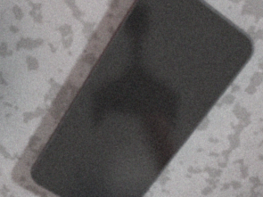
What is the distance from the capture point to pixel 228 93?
18.4 cm

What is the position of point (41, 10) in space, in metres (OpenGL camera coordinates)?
(-0.050, 0.048, -0.175)

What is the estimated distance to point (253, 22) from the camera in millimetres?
175

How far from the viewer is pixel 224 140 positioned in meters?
0.191

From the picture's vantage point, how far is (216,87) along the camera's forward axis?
175 mm

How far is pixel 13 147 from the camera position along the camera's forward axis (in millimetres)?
194

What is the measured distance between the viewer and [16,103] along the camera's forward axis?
0.187 metres

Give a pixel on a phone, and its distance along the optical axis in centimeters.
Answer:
[142, 100], 17.7 centimeters

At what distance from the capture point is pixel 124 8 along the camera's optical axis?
0.571 ft

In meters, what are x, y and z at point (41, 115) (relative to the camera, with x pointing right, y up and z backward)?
(-0.056, -0.011, -0.189)

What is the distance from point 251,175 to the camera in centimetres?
19.6
